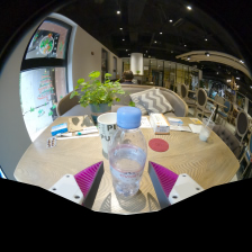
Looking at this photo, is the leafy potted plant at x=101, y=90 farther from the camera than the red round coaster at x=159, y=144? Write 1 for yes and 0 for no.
1

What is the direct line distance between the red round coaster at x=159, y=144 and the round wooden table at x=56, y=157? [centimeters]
42.7 centimeters

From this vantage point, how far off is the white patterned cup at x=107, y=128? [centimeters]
28.7 centimeters

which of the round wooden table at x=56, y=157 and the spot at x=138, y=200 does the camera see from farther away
the round wooden table at x=56, y=157

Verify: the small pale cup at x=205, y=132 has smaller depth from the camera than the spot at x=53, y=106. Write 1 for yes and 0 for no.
1

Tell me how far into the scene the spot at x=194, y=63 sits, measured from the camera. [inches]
158.9 inches

